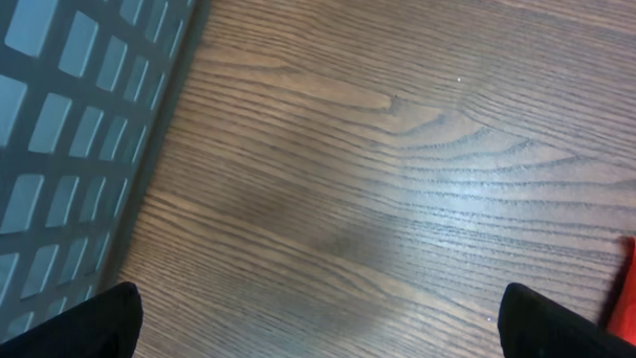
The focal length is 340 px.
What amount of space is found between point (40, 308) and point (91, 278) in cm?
4.4

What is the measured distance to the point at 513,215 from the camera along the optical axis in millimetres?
238

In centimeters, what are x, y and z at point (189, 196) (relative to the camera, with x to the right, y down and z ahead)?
(-9.9, 1.3, 26.1)

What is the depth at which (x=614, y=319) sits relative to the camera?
0.726 feet

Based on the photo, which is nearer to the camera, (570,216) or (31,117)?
(31,117)

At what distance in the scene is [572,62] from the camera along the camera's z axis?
0.792 ft

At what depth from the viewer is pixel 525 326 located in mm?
77

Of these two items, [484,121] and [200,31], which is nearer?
[484,121]

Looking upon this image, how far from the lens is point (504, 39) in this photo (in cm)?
24.7

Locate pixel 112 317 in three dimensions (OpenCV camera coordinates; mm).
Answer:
(-49, 33, 80)

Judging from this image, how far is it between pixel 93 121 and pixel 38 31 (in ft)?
0.171

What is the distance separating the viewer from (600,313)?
22.9cm

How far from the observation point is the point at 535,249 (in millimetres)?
235

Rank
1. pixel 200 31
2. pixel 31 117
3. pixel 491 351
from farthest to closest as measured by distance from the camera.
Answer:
pixel 200 31 > pixel 491 351 > pixel 31 117

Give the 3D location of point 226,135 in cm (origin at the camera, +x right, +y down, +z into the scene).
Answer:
(-7.0, -3.3, 26.1)

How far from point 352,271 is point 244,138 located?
0.419ft

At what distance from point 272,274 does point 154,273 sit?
0.306ft

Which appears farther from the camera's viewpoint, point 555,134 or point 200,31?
point 200,31

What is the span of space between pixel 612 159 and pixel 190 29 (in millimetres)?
312

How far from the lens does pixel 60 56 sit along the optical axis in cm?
13.8

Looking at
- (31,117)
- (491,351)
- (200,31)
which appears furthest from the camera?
(200,31)

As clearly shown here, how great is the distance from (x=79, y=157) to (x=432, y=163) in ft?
0.708

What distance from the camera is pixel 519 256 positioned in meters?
0.236
